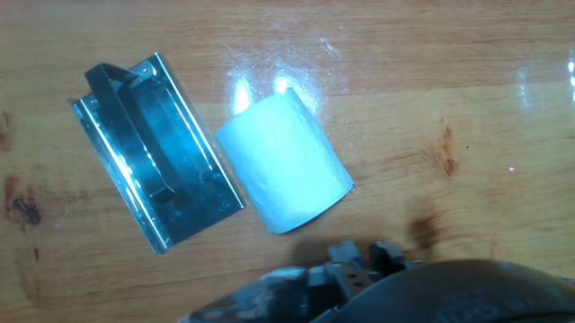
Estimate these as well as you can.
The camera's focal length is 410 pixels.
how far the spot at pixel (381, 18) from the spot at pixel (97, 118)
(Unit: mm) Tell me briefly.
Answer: 315 mm or so.
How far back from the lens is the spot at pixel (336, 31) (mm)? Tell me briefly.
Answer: Roughly 429 mm from the viewpoint.
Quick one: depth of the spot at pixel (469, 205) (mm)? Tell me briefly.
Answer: The camera is 433 mm from the spot at pixel (469, 205).
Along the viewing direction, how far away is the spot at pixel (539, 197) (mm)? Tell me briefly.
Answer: Looks like 433 mm.
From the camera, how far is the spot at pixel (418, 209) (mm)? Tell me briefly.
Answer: Close to 433 mm.
